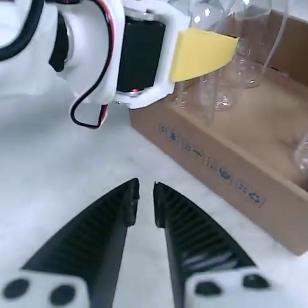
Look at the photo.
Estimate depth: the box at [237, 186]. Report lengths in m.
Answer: I'd say 0.179m.
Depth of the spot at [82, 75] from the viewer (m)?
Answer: Around 0.127m.
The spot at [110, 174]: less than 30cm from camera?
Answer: Yes
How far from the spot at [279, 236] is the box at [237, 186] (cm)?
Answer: Looks like 4.1cm.
